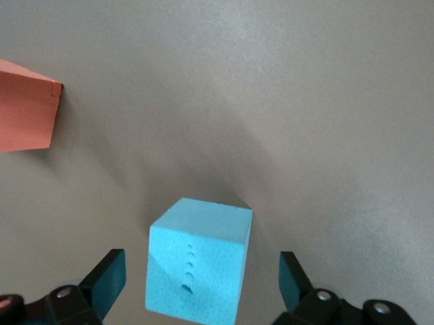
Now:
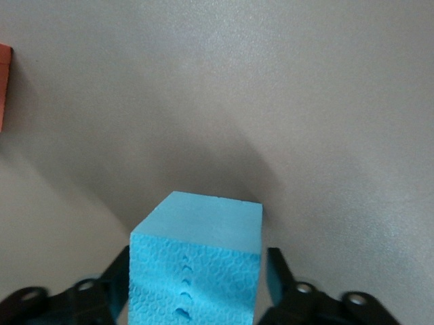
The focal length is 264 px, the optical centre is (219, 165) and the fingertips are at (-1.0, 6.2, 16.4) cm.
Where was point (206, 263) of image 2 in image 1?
[205, 251]
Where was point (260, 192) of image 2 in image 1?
[252, 200]
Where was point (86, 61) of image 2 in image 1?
[118, 94]
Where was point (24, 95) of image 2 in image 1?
[69, 119]
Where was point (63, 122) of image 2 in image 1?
[97, 141]
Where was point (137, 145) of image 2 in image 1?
[155, 160]
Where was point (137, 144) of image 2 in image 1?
[155, 160]
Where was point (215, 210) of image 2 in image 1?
[214, 213]
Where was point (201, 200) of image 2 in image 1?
[203, 205]
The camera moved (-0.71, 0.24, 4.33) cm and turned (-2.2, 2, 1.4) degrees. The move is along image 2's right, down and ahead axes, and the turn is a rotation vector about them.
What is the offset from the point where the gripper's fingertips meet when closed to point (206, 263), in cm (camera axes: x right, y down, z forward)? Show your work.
In image 1: (205, 251)
Lens distortion: small
Without the rotation = (205, 251) rotated by (2.2, -2, -1.4) degrees = (198, 241)
Parallax in y = 241 - 263 = -22 px
Pixels from centre = 241 - 165 = 76 px
Depth = (focal length * move down - pixels from centre * move ahead) / parallax = (264 * 0.24 - 76 * 4.33) / (-22) = (63.36 - 329.08) / (-22) = -265.72 / (-22) = 12.1 cm
Right of the camera = (x - centre x) * depth / focal length = (206 - 219) * 12.1 / 264 = -0.6 cm
Down from the camera = (y - centre y) * depth / focal length = (263 - 165) * 12.1 / 264 = 4.5 cm
From the fingertips = (right, down, depth) - fingertips = (-0.6, 4.5, 12.1) - (-1.0, 6.2, 16.4) = (0.4, -1.7, -4.3) cm
Between the fingers? no
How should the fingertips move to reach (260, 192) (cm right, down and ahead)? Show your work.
In image 1: (252, 200)
Lens distortion: small
Without the rotation = (252, 200) rotated by (2.2, -2, -1.4) degrees = (243, 189)
Parallax in x = 243 - 260 = -17 px
Pixels from centre = 243 - 219 = 24 px
Depth = (focal length * move right - pixels from centre * move ahead) / parallax = (264 * (-0.71) - 24 * 4.33) / (-17) = (-187.44 - 103.92) / (-17) = -291.36 / (-17) = 17.1 cm
Right of the camera = (x - centre x) * depth / focal length = (260 - 219) * 17.1 / 264 = 2.7 cm
Down from the camera = (y - centre y) * depth / focal length = (192 - 165) * 17.1 / 264 = 1.7 cm
From the fingertips = (right, down, depth) - fingertips = (2.7, 1.7, 17.1) - (-1.0, 6.2, 16.4) = (3.7, -4.5, 0.7) cm
Between the fingers? no
